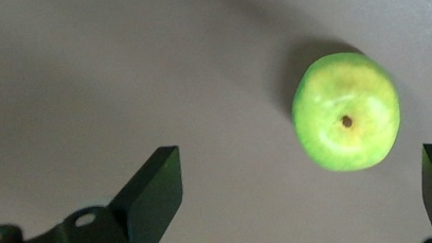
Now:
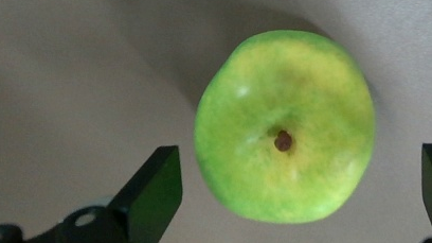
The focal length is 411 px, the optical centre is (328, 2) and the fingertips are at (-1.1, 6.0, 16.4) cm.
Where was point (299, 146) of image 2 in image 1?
[356, 123]
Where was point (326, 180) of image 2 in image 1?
[376, 139]
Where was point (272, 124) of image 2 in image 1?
[338, 113]
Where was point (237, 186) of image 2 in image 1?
[326, 152]
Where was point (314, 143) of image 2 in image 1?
[364, 119]
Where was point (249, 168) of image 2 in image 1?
[331, 140]
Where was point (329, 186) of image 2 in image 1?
[379, 142]
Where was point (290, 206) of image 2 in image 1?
[359, 157]
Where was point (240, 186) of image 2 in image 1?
[328, 152]
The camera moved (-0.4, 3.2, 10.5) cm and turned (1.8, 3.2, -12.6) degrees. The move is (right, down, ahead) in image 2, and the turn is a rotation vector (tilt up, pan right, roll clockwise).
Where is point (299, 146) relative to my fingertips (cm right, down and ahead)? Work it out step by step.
Same point in image 1: (356, 123)
Lens distortion: small
Corrected for the turn = (356, 123) rotated by (-1.8, -3.2, 12.6) degrees = (305, 138)
Shift in y = 138 - 146 = -8 px, too small to triangulate
Depth ≈ 14.4 cm
Right of the camera = (x - centre x) * depth / focal length = (299 - 328) * 14.4 / 411 = -1.0 cm
Down from the camera = (y - centre y) * depth / focal length = (146 - 2) * 14.4 / 411 = 5.0 cm
Offset = (right, down, depth) - fingertips = (-1.0, 5.0, 14.4) - (-1.1, 6.0, 16.4) = (0.1, -1.0, -2.0) cm
Between the fingers? maybe
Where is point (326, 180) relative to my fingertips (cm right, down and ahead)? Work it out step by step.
Same point in image 1: (376, 139)
Lens distortion: small
Corrected for the turn = (376, 139) rotated by (-1.8, -3.2, 12.6) degrees = (321, 158)
Shift in y = 158 - 180 = -22 px
Pixels from centre = 158 - 2 = 156 px
Depth = (focal length * move down - pixels from centre * move ahead) / shift = (411 * 3.2 - 156 * 10.5) / (-22) = (1315.2 - 1638) / (-22) = -322.8 / (-22) = 14.7 cm
Right of the camera = (x - centre x) * depth / focal length = (326 - 328) * 14.7 / 411 = -0.1 cm
Down from the camera = (y - centre y) * depth / focal length = (180 - 2) * 14.7 / 411 = 6.4 cm
Offset = (right, down, depth) - fingertips = (-0.1, 6.4, 14.7) - (-1.1, 6.0, 16.4) = (1.0, 0.4, -1.7) cm
Between the fingers? yes
